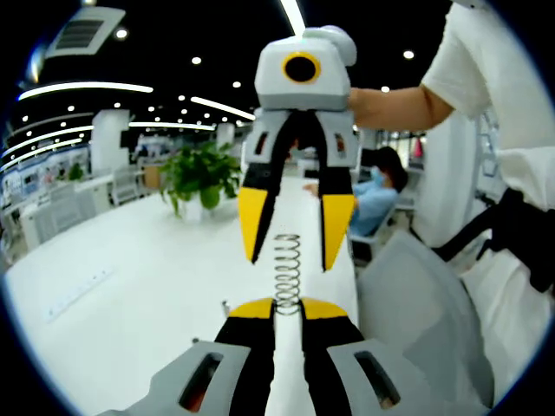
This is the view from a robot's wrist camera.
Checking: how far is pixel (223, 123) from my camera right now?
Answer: about 536.2 cm
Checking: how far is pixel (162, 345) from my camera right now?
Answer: about 18.6 cm
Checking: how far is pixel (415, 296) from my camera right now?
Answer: about 22.1 cm
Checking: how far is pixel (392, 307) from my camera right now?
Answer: about 24.9 cm
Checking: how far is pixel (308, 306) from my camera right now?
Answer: about 9.1 cm
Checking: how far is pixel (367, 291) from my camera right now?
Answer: about 33.4 cm
